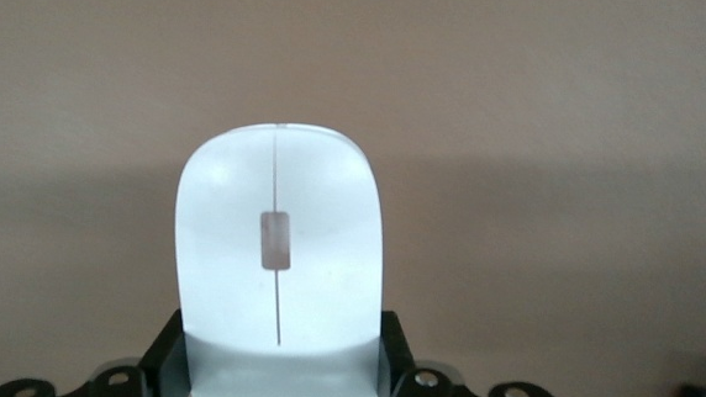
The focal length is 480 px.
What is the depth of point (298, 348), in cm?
13.1
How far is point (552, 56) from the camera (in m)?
0.27
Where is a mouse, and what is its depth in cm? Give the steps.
Position in the image: (279, 220)
Edges: (179, 291), (380, 291)
Apparent size = 380 - 179 = 201 px
True size: about 5.4 cm
Depth = focal length * true size / apparent size = 480 * 5.4 / 201 = 12.9 cm
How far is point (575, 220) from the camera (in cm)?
26.7
